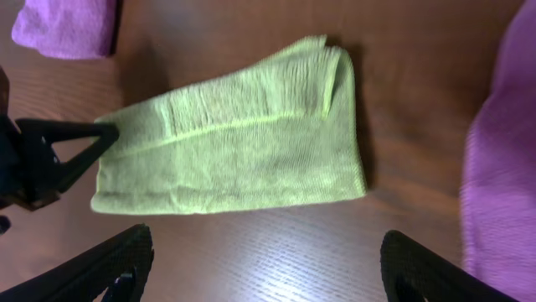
Q: Does the extended centerline of the gripper come within 1.6 cm of the cloth located at x=237, y=143?
A: no
Q: Distance of the cloth located at x=237, y=143 from the lens? Roughly is fine.
A: 24 cm
